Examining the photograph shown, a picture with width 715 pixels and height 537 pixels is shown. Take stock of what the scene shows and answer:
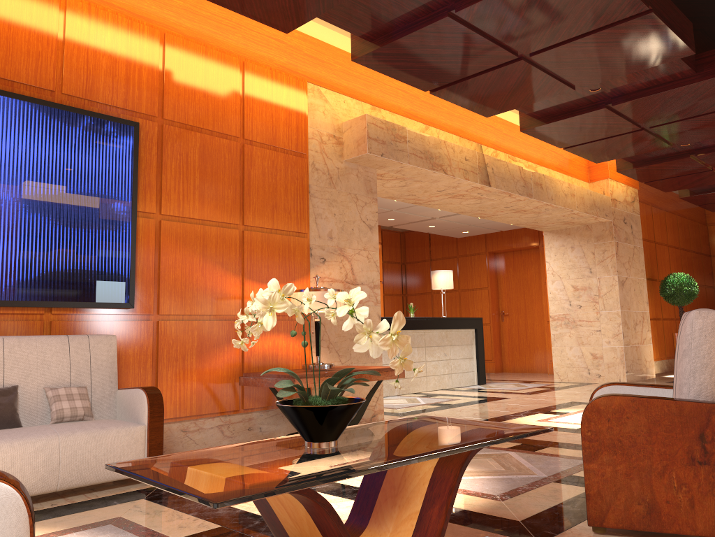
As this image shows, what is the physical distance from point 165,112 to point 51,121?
954 millimetres

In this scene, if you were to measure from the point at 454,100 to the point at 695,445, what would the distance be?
4.54m

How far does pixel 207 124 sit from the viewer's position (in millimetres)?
5382

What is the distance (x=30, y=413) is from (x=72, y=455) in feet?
1.57

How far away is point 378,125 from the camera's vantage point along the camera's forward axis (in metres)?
6.54

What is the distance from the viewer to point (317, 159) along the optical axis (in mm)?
6335

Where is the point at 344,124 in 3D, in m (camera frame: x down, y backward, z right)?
(-1.28, -6.65, -0.14)

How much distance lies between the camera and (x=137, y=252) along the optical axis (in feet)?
15.7

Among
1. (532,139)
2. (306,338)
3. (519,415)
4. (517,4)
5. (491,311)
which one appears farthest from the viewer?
(491,311)

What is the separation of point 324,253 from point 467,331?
5023 millimetres

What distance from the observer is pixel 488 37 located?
16.9ft

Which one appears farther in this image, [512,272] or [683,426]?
[512,272]

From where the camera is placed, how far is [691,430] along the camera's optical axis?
8.45ft

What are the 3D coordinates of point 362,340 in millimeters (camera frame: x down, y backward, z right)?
(324, -2084, 15)

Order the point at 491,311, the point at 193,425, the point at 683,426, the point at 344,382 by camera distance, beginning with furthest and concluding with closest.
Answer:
the point at 491,311 > the point at 193,425 > the point at 683,426 > the point at 344,382

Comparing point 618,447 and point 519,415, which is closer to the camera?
point 618,447

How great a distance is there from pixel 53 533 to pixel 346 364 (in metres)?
3.62

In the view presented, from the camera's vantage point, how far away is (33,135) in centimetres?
429

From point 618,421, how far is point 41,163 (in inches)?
155

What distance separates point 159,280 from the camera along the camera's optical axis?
4.89m

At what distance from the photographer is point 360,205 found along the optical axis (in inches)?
264

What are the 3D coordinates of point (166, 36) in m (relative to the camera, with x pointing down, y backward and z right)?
(-1.74, -5.19, -1.60)

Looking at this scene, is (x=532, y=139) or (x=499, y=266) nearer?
(x=532, y=139)
